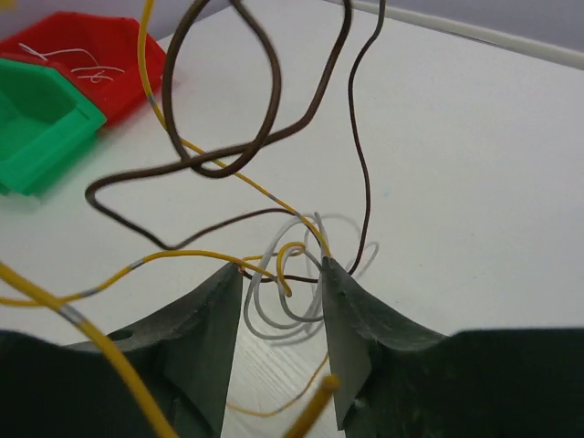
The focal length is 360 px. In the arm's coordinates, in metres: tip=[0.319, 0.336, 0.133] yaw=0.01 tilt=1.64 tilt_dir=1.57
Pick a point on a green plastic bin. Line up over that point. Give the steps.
Green plastic bin: at (43, 139)
Spot straight below the gripper: (306, 371)
Offset right in the image ≈ -0.252 m
Offset up in the image ≈ 0.220 m
Image right, in the arm's axes = (cos(yaw), sin(yaw)) = (cos(0.01), sin(0.01)) = (1.000, 0.010)
Image up, in the arm's axes = (-sin(yaw), cos(yaw)) = (-0.010, 1.000)
Move = offset right * image right + offset up * image up = -0.252 * (1.000, 0.010) + 0.220 * (-0.010, 1.000) = (-0.254, 0.217) m
Goal = tip + move = (0.319, 0.336) + (-0.254, 0.217) = (0.065, 0.553) m
Length of the move = sqrt((-0.254)^2 + 0.217^2) = 0.334 m
Lined up before the move (within 0.02 m)? 0.334 >= 0.02, so no
